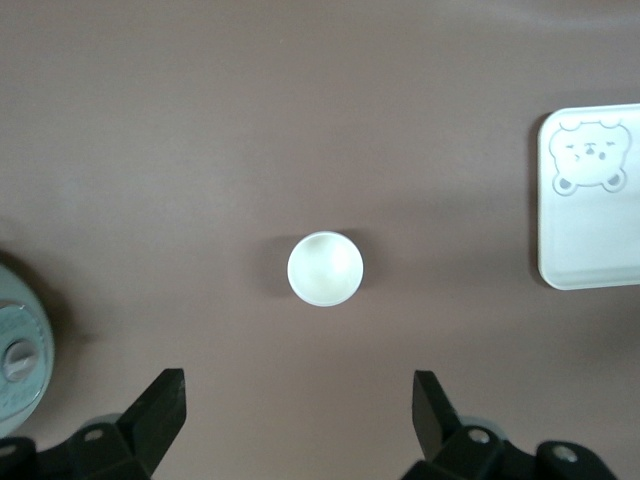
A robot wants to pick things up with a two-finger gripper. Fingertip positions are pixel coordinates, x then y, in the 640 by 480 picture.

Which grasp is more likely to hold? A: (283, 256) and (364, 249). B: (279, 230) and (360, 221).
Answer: A

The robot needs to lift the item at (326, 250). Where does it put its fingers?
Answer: [[285, 270], [363, 254]]

